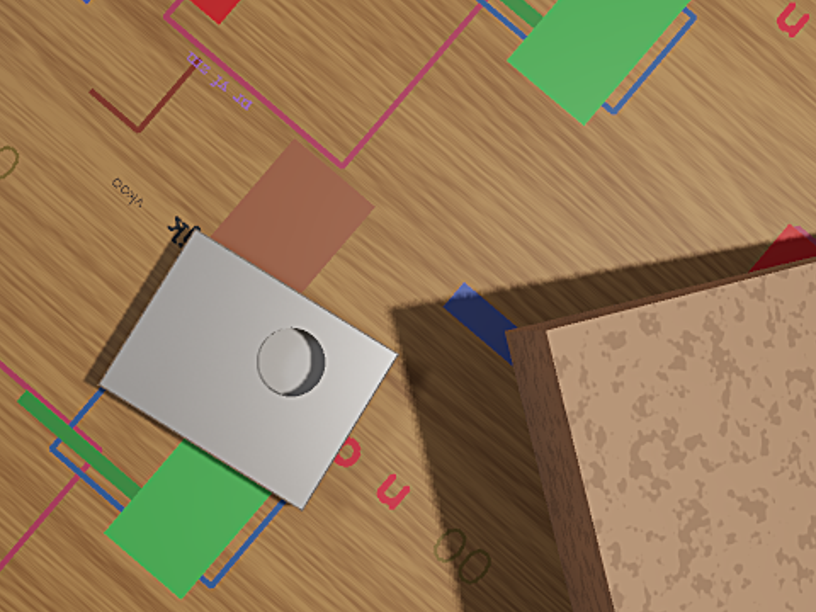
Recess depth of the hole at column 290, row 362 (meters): 0.01
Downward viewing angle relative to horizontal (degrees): 88
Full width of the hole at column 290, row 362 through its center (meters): 0.02
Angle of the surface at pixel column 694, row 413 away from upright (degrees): 65
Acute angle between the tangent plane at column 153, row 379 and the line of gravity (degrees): 90
